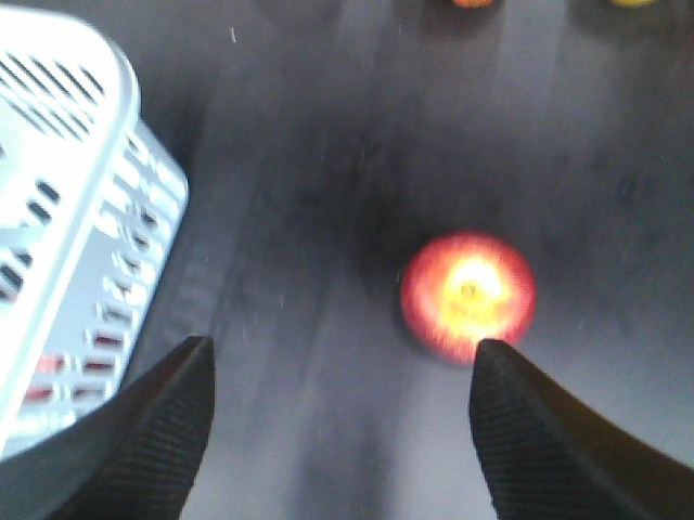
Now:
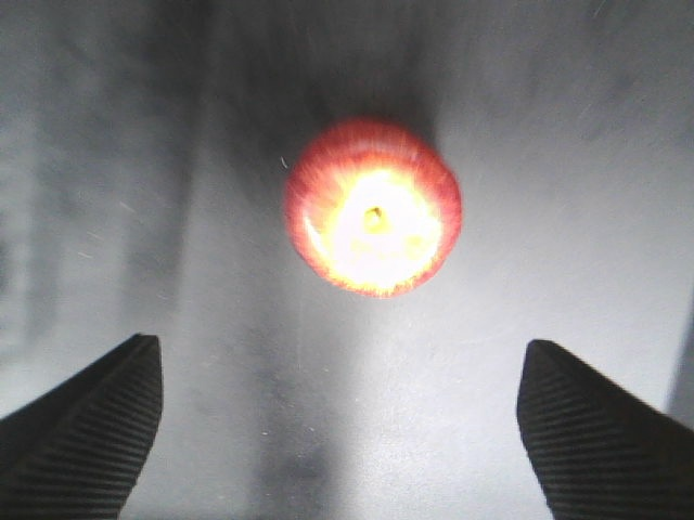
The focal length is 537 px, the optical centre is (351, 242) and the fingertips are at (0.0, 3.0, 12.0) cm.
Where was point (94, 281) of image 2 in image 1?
[250, 354]
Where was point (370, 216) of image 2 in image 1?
[466, 290]
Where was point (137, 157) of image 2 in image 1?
[295, 267]
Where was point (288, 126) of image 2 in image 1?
[402, 253]
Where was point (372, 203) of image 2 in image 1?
[468, 278]
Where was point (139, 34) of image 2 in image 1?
[310, 191]
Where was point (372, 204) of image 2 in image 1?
[468, 279]
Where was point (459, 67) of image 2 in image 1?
[527, 219]
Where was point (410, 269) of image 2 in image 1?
[496, 326]
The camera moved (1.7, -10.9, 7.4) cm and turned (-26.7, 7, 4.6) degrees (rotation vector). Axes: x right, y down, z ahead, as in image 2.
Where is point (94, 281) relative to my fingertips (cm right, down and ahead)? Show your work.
Same point in image 1: (250, 354)
Lens distortion: small
Corrected for the turn = (250, 354) rotated by (26.7, -7, -4.6) degrees = (177, 109)
Disparity in y = 109 - 281 = -172 px
Pixels from centre = 109 - 242 = -133 px
Depth = (focal length * move down - pixels from centre * move ahead) / disparity = (537 * (-10.9) - (-133) * 7.4) / (-172) = (-5853.3 - (-984.2)) / (-172) = -4869.1 / (-172) = 28.3 cm
Right of the camera = (x - centre x) * depth / focal length = (94 - 351) * 28.3 / 537 = -13.5 cm
Down from the camera = (y - centre y) * depth / focal length = (281 - 242) * 28.3 / 537 = 2.1 cm
From the fingertips = (right, down, depth) - fingertips = (-13.5, 2.1, 28.3) - (0.0, 3.0, 12.0) = (-13.5, -0.9, 16.3) cm
Between the fingers? no
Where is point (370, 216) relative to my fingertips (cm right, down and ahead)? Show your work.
Same point in image 1: (466, 290)
Lens distortion: small
Corrected for the turn = (466, 290) rotated by (26.7, -7, -4.6) degrees = (397, 23)
Disparity in y = 23 - 216 = -193 px
Pixels from centre = 23 - 242 = -219 px
Depth = (focal length * move down - pixels from centre * move ahead) / disparity = (537 * (-10.9) - (-219) * 7.4) / (-193) = (-5853.3 - (-1620.6)) / (-193) = -4232.7 / (-193) = 21.9 cm
Right of the camera = (x - centre x) * depth / focal length = (370 - 351) * 21.9 / 537 = 0.8 cm
Down from the camera = (y - centre y) * depth / focal length = (216 - 242) * 21.9 / 537 = -1.1 cm
From the fingertips = (right, down, depth) - fingertips = (0.8, -1.1, 21.9) - (0.0, 3.0, 12.0) = (0.8, -4.1, 9.9) cm
Between the fingers? no
